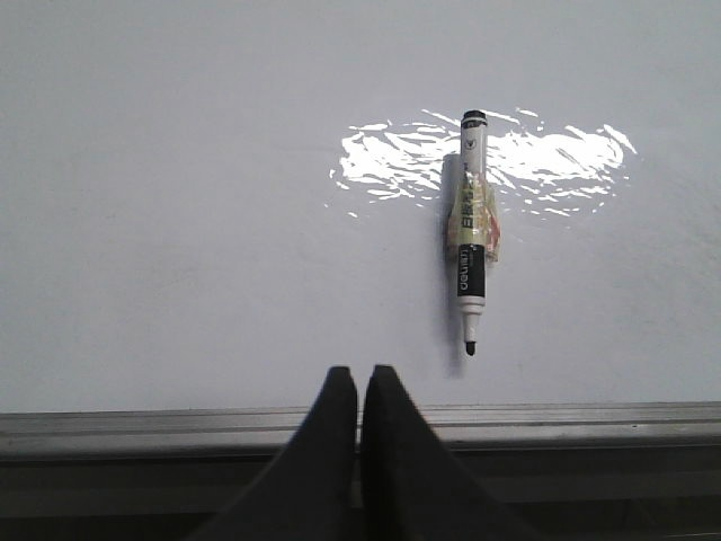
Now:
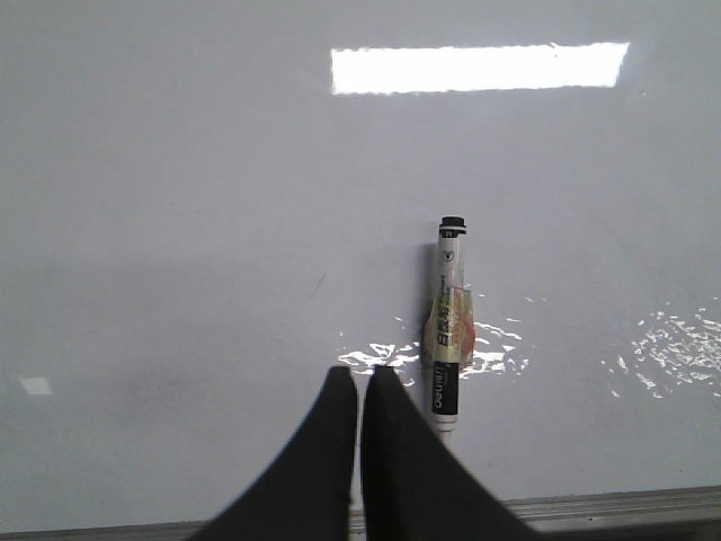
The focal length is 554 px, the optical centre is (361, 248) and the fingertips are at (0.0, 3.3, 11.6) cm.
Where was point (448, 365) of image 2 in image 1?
[473, 247]
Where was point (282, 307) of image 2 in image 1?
[302, 202]
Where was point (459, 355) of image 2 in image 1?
[484, 240]
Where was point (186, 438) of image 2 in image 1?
[197, 325]
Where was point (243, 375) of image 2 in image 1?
[261, 265]
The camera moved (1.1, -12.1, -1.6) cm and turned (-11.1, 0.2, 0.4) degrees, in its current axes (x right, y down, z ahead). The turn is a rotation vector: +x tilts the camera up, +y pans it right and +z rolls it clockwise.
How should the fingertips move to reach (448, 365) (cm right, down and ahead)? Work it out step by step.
In image 1: (473, 247)
Lens distortion: small
Without the rotation = (473, 247) rotated by (11.1, -0.2, -0.4) degrees = (473, 138)
Disparity in y = 138 - 365 = -227 px
Pixels from centre = 138 - 248 = -110 px
Depth = (focal length * move down - pixels from centre * move ahead) / disparity = (554 * (-12.1) - (-110) * (-1.6)) / (-227) = (-6703.4 - 176) / (-227) = -6879.4 / (-227) = 30.3 cm
Right of the camera = (x - centre x) * depth / focal length = (448 - 361) * 30.3 / 554 = 4.8 cm
Down from the camera = (y - centre y) * depth / focal length = (365 - 248) * 30.3 / 554 = 6.4 cm
Offset = (right, down, depth) - fingertips = (4.8, 6.4, 30.3) - (0.0, 3.3, 11.6) = (4.8, 3.1, 18.7) cm
Between the fingers? no
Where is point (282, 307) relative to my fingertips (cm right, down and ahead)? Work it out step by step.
In image 1: (302, 202)
Lens distortion: small
Without the rotation = (302, 202) rotated by (11.1, -0.2, -0.4) degrees = (297, 91)
Disparity in y = 91 - 307 = -216 px
Pixels from centre = 91 - 248 = -157 px
Depth = (focal length * move down - pixels from centre * move ahead) / disparity = (554 * (-12.1) - (-157) * (-1.6)) / (-216) = (-6703.4 - 251.2) / (-216) = -6954.6 / (-216) = 32.2 cm
Right of the camera = (x - centre x) * depth / focal length = (282 - 361) * 32.2 / 554 = -4.6 cm
Down from the camera = (y - centre y) * depth / focal length = (307 - 248) * 32.2 / 554 = 3.4 cm
Offset = (right, down, depth) - fingertips = (-4.6, 3.4, 32.2) - (0.0, 3.3, 11.6) = (-4.6, 0.1, 20.6) cm
Between the fingers? no
